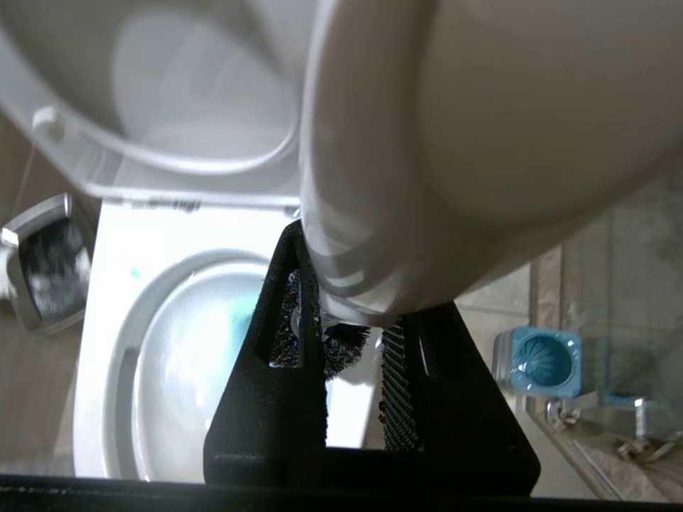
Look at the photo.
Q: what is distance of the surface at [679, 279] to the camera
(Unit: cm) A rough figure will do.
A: Approximately 86 cm.
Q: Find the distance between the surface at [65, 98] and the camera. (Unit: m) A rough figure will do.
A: Approximately 0.39 m.
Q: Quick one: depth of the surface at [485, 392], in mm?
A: Approximately 83 mm.
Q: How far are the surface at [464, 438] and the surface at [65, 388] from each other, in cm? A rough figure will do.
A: Approximately 112 cm.
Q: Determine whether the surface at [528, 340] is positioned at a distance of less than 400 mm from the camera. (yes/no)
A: No.
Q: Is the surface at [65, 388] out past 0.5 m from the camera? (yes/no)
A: Yes.
